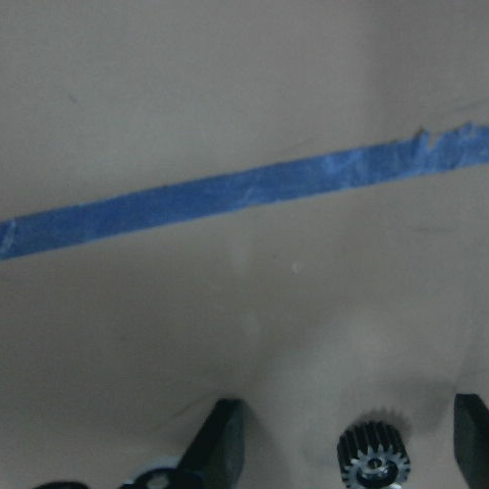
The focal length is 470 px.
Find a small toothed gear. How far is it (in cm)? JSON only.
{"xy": [373, 458], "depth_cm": 14.6}
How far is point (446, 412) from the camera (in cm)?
15.3
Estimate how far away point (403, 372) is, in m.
0.146
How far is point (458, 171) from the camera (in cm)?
12.4
